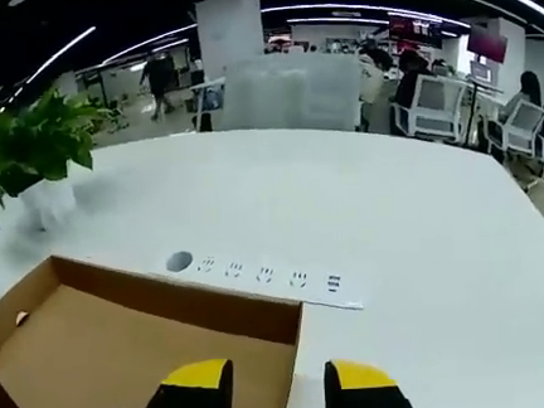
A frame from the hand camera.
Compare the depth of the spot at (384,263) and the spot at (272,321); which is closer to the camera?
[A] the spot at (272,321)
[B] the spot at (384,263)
[A] the spot at (272,321)
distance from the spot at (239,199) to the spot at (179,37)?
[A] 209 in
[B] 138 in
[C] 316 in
[A] 209 in
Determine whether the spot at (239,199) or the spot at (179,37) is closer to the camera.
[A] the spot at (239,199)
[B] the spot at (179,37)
[A] the spot at (239,199)
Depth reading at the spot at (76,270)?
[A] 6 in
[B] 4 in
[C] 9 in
[C] 9 in
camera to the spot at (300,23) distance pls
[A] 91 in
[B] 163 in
[B] 163 in
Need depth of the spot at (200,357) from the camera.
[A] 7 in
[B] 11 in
[A] 7 in
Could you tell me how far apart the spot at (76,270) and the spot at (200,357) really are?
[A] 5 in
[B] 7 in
[B] 7 in
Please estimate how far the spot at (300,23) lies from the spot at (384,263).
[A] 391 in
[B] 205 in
[B] 205 in
